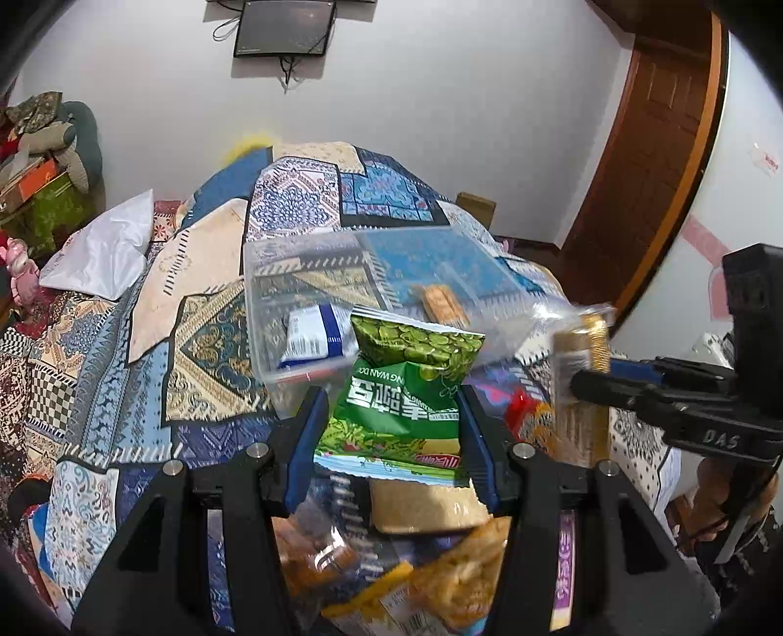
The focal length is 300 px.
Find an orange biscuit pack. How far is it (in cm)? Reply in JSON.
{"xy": [440, 304], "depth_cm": 31.8}
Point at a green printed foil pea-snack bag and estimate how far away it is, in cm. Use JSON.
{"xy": [405, 391], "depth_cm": 9.9}
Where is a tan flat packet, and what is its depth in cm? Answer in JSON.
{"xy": [420, 509], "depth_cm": 15.3}
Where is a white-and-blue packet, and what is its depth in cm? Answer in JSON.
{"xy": [313, 333], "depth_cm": 22.1}
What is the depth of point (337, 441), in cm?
9.3
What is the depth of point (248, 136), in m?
1.074
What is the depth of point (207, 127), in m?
0.965
